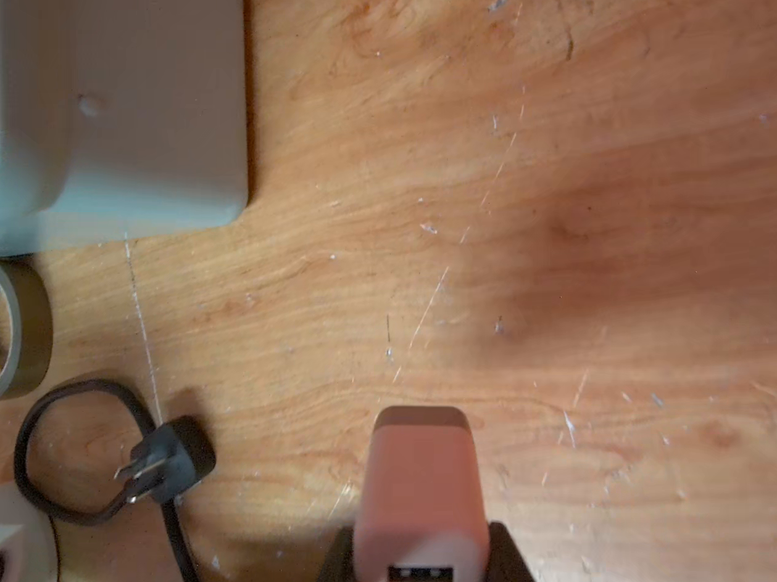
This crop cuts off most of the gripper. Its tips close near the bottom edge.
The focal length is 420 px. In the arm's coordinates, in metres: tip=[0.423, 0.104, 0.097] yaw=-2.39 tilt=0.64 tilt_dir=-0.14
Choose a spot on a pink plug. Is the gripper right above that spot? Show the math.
Pink plug: at (420, 482)
Where the gripper would land: (423, 547)
Gap right in the picture ≈ 0.006 m
Gap up in the picture ≈ 0.019 m
Picture right, in the arm's axes = (cos(yaw), sin(yaw)) = (cos(-2.39), sin(-2.39)) = (-0.731, -0.683)
Picture up, in the arm's axes = (-sin(yaw), cos(yaw)) = (0.683, -0.731)
Move = gap right × picture right + gap up × picture up = 0.006 × (-0.731, -0.683) + 0.019 × (0.683, -0.731) = (0.009, -0.018) m
New position = tip + move = (0.423, 0.104) + (0.009, -0.018) = (0.432, 0.086) m
Length of the move = √(0.009² + (-0.018)²) = 0.02012 m
Lined up (within 0.02 m)? 0.02012 ≥ 0.02, so no
